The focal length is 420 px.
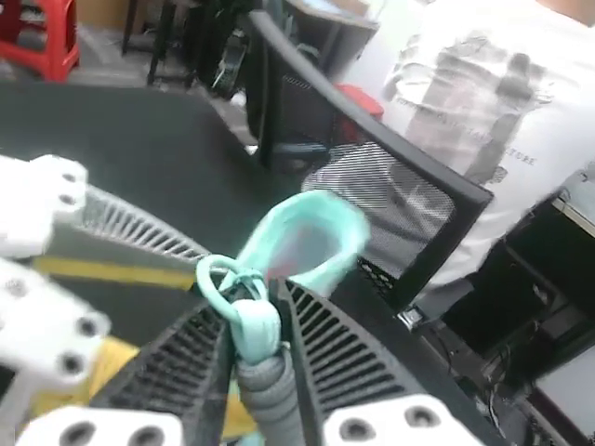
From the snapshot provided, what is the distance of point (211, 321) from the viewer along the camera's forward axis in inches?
4.25

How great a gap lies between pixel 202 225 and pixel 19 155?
0.693 ft

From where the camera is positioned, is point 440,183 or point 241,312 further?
point 440,183

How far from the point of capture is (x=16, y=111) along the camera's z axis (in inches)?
20.35

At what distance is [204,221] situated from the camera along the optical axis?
1.695 ft

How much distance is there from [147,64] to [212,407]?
228.1 cm

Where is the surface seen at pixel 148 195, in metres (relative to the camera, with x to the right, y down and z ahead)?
(-0.173, -0.025, 0.508)

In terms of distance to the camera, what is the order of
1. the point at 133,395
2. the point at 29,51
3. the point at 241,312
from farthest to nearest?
1. the point at 29,51
2. the point at 241,312
3. the point at 133,395

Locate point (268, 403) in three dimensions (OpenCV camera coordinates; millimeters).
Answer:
(-7, 51, 115)

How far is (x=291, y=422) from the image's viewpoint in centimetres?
11.8

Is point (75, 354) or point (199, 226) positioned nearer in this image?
point (75, 354)

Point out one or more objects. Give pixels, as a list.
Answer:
- mesh chair (390, 195)

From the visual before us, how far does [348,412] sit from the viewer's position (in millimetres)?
74

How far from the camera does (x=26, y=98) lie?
0.54m

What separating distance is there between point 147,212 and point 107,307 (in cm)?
13.7

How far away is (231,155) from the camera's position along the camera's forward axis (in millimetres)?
647

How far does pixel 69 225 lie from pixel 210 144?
0.53 metres

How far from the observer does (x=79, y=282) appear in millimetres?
388
